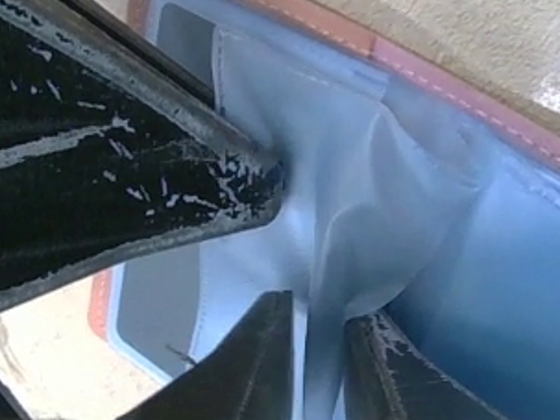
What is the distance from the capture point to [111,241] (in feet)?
0.430

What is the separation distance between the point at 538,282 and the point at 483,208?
0.55 inches

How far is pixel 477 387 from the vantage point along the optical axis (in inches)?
5.16

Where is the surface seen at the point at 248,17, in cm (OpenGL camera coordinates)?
(-0.6, 3.6, -15.0)

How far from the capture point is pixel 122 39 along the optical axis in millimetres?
126

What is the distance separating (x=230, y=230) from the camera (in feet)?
0.460

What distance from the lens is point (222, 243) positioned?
161mm

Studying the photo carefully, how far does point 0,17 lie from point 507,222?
3.08 inches

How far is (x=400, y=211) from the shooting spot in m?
0.133

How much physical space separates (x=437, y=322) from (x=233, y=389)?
2.01 inches

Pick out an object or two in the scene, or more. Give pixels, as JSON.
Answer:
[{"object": "clear sleeve leaf", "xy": [361, 182]}]

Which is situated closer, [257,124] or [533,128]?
[533,128]

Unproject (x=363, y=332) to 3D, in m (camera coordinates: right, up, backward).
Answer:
(0.012, -0.018, -0.117)

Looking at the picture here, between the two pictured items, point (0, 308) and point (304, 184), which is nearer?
point (0, 308)

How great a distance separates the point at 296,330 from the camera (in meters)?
0.152

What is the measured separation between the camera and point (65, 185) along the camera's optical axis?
124 millimetres

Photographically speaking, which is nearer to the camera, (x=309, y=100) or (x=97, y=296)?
(x=309, y=100)
